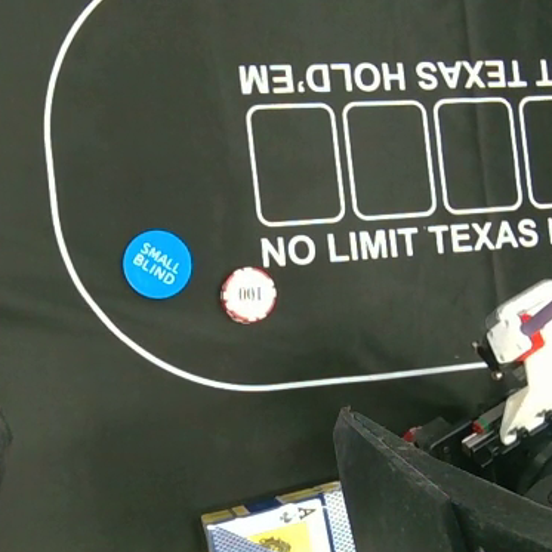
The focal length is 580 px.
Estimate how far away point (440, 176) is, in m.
0.47
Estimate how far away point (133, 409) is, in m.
0.43
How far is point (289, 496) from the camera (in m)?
0.43
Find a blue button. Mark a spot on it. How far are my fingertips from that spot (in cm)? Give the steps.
Where the fingertips would meet: pixel (169, 426), depth ≈ 14.9 cm
Blue button: pixel (156, 264), depth ≈ 42.8 cm
Forward = object depth - fingertip depth = 42.8 - 14.9 = 27.9 cm
Right of the fingertips ≈ -2.2 cm
Down from the fingertips ≈ -8.5 cm
Straight-line distance = √(forward² + right² + down²) = √(27.9² + (-2.2)² + (-8.5)²) = 29.2 cm
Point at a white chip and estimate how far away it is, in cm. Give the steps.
Pixel: (247, 293)
Opposite edges: (221, 295), (276, 295)
Span in the image = 276 - 221 = 55 px
True span ≈ 4.2 cm
Distance = focal length × true span / span in the image = 580 × 4.2 / 55 = 44.3 cm
